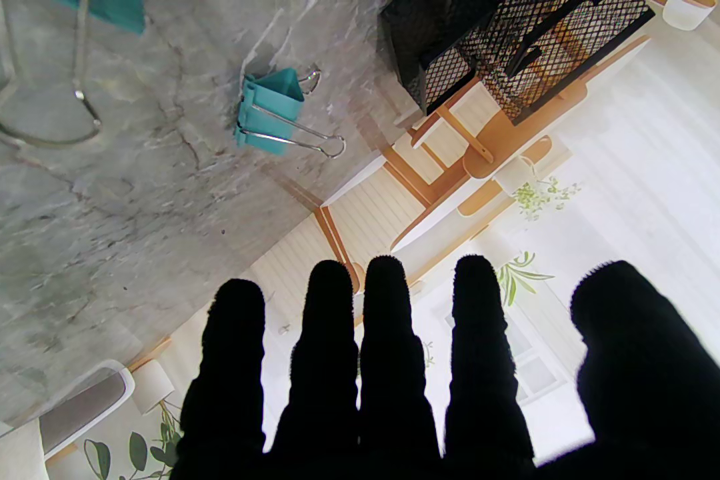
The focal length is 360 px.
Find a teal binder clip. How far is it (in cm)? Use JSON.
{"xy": [273, 95], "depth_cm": 17.8}
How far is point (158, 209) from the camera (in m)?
0.222
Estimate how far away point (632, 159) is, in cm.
44.3
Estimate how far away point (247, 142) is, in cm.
20.9
